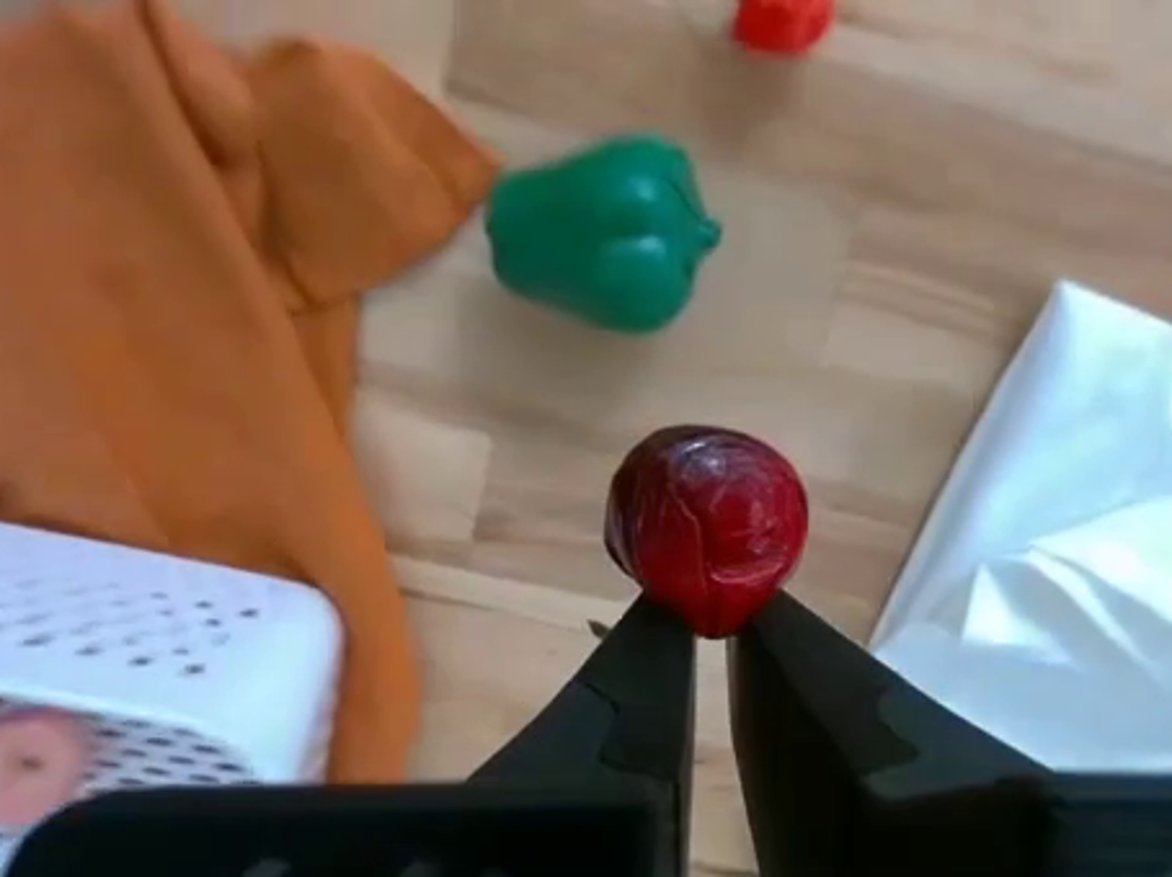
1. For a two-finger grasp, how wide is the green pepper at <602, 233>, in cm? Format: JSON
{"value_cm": 5.4}
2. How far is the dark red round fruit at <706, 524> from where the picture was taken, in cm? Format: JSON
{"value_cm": 9.2}
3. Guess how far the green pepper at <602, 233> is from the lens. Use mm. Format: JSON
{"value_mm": 195}
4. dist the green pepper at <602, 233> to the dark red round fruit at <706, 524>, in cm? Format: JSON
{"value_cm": 12.0}
